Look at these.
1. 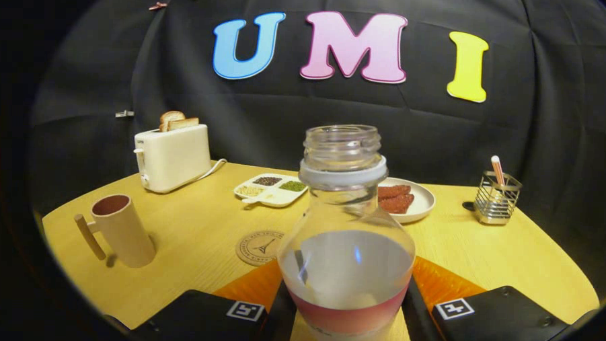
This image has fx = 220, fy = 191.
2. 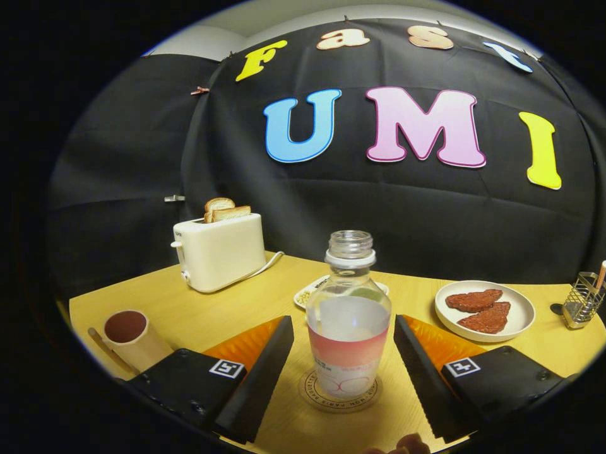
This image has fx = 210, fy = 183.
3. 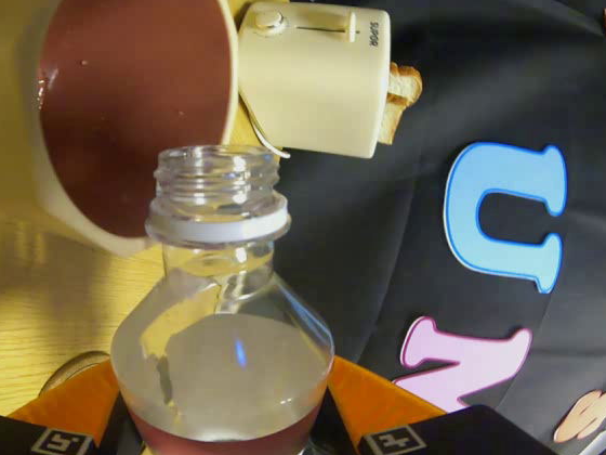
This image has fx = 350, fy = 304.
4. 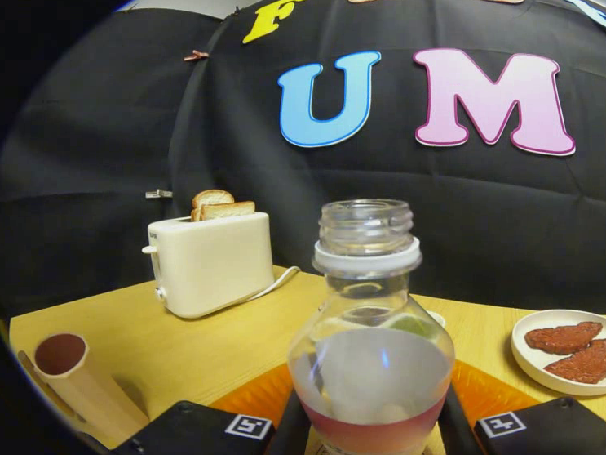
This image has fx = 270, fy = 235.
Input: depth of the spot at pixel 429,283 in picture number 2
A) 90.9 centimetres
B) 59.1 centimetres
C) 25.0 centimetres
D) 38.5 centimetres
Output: D
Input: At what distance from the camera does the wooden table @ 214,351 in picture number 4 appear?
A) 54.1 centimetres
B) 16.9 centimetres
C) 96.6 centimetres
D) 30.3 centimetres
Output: D
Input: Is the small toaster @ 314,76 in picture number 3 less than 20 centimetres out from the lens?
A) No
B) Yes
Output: A
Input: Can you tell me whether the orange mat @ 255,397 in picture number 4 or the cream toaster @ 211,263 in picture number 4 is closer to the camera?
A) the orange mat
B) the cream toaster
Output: A
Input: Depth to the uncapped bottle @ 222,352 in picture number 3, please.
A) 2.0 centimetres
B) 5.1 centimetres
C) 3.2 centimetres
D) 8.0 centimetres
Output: D
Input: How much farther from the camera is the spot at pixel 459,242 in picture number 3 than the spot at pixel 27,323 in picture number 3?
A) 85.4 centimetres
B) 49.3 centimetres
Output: B
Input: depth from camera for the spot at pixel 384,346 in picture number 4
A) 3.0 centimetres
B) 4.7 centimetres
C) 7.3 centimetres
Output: C
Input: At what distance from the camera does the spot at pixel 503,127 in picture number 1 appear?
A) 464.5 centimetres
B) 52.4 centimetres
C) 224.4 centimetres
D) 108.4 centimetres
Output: B
